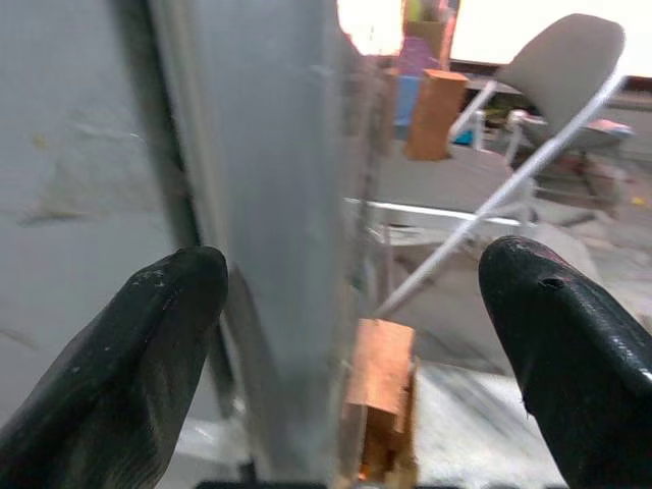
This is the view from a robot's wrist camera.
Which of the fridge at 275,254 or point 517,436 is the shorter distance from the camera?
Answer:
fridge at 275,254
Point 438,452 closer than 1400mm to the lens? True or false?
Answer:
True
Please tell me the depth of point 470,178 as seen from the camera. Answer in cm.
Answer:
93.5
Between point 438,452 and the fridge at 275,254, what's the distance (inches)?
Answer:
35.9
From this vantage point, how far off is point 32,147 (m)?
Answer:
0.094
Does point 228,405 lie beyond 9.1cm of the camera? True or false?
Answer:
True
